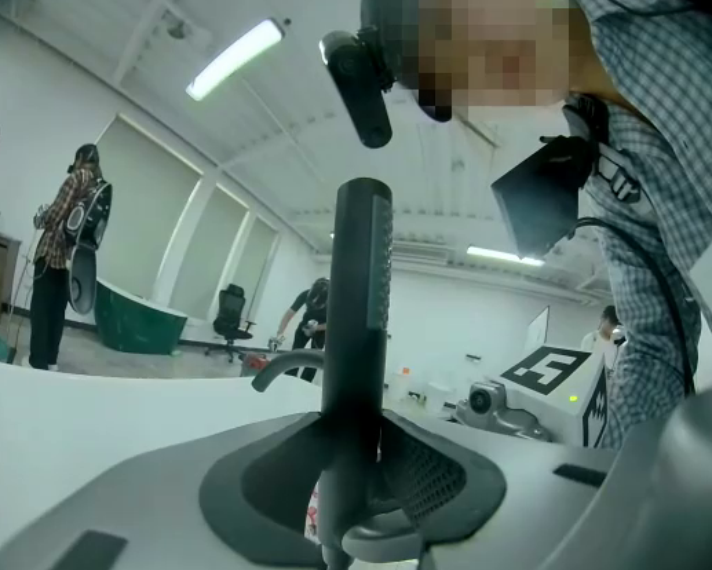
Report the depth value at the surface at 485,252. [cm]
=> around 306 cm
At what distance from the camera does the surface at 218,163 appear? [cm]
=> around 274 cm
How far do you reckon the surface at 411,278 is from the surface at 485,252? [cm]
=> around 181 cm
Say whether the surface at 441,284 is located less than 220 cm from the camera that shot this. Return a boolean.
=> false
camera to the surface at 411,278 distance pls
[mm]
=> around 4625 mm
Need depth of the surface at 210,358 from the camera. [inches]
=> around 105 in
